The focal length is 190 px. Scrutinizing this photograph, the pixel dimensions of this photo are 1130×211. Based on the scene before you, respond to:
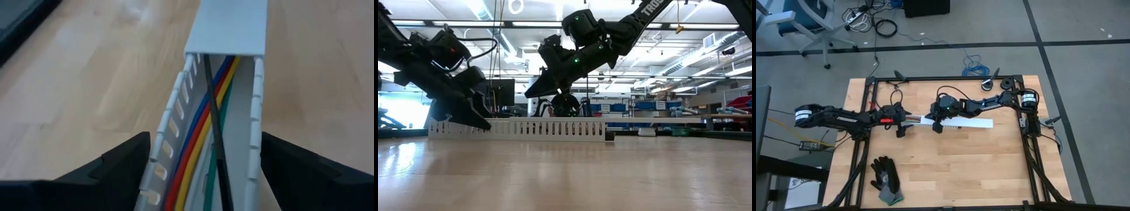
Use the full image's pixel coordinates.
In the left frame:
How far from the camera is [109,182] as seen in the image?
0.062m

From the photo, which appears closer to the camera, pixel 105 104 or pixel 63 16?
pixel 105 104

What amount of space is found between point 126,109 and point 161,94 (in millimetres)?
33

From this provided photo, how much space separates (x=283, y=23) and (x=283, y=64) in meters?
0.061

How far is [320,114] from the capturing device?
0.130 metres

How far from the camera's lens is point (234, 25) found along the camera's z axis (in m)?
0.127

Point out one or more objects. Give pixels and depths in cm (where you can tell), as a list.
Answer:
- cables (198,134)
- duct (227,29): 12.6 cm

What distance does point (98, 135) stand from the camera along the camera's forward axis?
0.151 metres

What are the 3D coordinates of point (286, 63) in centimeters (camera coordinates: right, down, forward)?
(8.5, -3.8, 16.2)

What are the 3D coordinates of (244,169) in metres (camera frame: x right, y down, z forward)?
(0.033, 0.037, 0.111)

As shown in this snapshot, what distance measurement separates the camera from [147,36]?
221 mm

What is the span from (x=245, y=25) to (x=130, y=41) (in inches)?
5.73

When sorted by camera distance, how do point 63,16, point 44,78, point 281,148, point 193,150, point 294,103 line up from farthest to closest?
1. point 63,16
2. point 44,78
3. point 294,103
4. point 193,150
5. point 281,148

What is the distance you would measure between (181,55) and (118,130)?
0.094 m

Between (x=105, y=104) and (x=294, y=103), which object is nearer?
(x=294, y=103)

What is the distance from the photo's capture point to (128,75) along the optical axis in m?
0.188

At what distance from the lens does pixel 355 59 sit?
0.152 metres

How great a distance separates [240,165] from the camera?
0.113 metres
